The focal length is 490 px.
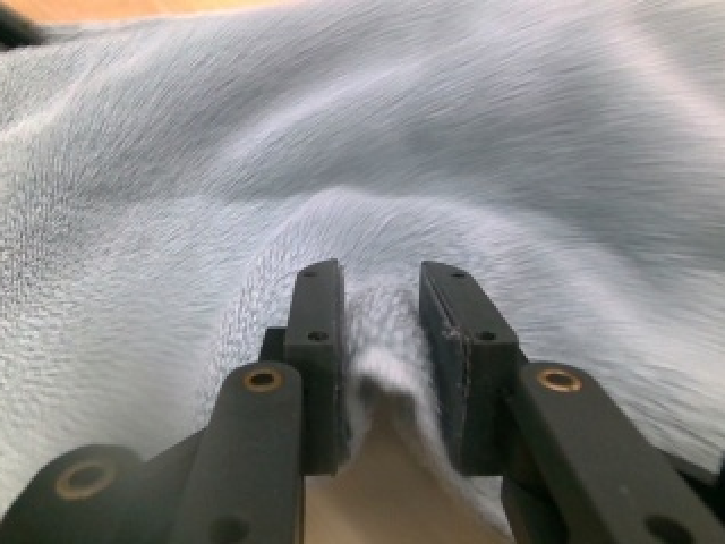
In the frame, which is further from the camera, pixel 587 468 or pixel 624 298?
pixel 624 298

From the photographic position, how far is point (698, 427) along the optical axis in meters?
0.093

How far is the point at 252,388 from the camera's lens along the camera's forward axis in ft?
0.228

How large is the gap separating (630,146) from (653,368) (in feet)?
0.240

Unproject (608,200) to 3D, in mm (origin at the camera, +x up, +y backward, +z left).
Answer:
(20, -141, -68)

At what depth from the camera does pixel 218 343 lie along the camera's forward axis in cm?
13.1

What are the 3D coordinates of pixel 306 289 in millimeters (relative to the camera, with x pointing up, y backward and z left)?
(-3, -95, 11)

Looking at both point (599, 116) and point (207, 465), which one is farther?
point (599, 116)

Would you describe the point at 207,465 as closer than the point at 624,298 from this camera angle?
Yes

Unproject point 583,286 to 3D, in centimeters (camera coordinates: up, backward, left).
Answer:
(-0.4, -12.5, -5.5)

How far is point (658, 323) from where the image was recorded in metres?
0.114

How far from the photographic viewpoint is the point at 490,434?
0.266 ft

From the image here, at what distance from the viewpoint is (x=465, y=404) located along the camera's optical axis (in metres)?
0.080

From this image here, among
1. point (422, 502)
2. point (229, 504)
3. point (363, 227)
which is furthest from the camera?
point (363, 227)

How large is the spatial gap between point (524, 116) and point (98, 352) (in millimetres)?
148

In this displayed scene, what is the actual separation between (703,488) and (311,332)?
0.057 metres

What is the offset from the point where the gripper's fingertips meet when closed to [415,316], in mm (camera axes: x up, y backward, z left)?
(-4, -3, -9)

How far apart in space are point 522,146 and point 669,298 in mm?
64

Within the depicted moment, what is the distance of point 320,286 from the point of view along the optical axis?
0.097m

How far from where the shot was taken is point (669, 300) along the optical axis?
0.120m

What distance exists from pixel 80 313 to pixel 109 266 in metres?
0.020

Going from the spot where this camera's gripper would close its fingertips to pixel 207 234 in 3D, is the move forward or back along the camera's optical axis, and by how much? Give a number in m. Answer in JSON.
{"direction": "forward", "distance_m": 0.048}

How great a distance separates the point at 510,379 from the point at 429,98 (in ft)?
0.379

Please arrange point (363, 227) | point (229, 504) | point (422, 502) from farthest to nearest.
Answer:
point (363, 227) > point (422, 502) > point (229, 504)

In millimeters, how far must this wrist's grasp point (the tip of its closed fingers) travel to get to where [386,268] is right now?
28

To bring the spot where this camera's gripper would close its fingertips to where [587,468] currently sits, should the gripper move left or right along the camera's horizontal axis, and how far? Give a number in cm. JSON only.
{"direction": "right", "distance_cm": 2.3}

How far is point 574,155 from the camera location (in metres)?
0.151
